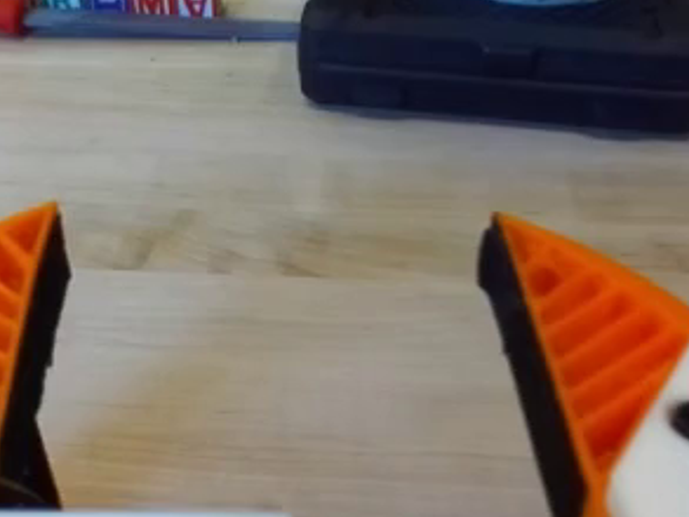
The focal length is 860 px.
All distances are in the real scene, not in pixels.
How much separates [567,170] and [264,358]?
20.7 centimetres

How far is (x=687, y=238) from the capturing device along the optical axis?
17.23 inches

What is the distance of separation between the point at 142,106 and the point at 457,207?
19.8cm

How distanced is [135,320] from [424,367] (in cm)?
12.8

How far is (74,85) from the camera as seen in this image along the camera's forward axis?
51.7cm

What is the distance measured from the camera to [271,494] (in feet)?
1.06

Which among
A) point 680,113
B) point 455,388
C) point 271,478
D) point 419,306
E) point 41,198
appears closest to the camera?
point 271,478

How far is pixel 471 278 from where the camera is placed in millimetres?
410

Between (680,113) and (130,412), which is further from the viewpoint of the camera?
(680,113)

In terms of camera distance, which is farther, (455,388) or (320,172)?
(320,172)

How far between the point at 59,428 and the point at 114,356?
4.0cm

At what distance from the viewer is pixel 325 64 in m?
0.48

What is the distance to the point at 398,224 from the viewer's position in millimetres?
435

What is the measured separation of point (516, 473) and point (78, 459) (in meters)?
0.17

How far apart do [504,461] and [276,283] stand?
12.9 centimetres

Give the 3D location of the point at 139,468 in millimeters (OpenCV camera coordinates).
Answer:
(-78, 79, 327)

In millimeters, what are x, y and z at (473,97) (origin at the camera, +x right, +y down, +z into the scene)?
(72, -91, 486)

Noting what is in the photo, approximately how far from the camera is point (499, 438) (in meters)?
0.35

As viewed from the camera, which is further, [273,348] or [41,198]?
[41,198]

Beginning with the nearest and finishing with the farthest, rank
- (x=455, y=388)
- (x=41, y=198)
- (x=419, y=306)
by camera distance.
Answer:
(x=455, y=388)
(x=419, y=306)
(x=41, y=198)

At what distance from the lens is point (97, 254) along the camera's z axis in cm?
41.0

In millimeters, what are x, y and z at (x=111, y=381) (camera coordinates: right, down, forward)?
(-97, 51, 355)

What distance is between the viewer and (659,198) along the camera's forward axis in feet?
1.50
